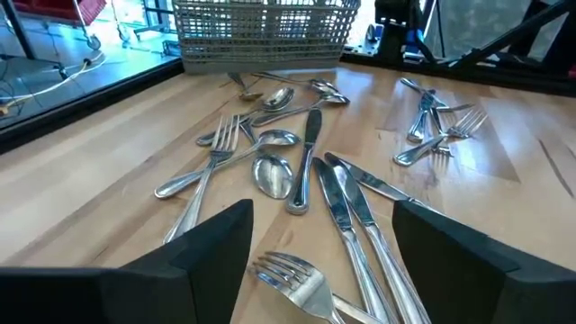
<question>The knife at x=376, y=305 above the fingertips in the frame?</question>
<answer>no</answer>
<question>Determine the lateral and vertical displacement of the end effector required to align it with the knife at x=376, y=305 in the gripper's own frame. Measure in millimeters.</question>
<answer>53 right, 115 down</answer>
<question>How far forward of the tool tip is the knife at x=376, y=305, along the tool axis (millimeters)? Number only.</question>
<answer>68</answer>
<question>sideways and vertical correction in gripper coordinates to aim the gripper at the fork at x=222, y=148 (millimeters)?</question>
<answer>94 left, 47 down</answer>
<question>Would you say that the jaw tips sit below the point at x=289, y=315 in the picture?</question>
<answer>no</answer>
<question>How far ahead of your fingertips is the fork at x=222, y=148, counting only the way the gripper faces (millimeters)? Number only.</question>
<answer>245</answer>
